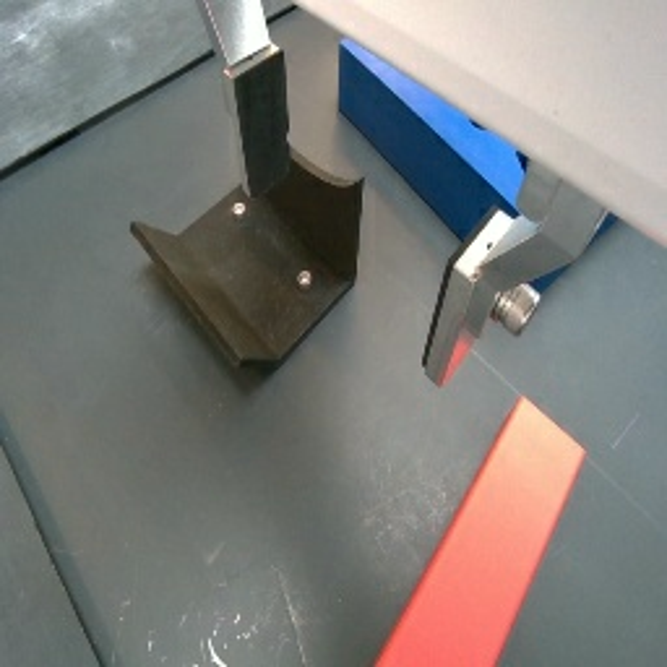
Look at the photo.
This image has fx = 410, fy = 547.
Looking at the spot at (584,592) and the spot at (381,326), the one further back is the spot at (381,326).
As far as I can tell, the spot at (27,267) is 31 centimeters from the camera.
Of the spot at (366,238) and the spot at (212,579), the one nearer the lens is the spot at (212,579).
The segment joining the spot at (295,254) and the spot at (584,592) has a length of 24 centimeters.
